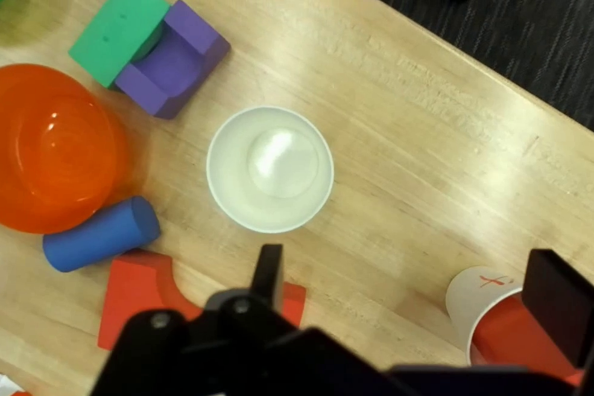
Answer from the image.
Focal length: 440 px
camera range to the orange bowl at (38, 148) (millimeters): 356
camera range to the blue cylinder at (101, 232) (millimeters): 329
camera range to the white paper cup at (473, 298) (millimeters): 315
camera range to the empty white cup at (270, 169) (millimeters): 328
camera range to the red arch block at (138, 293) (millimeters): 340
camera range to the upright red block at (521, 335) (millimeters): 265
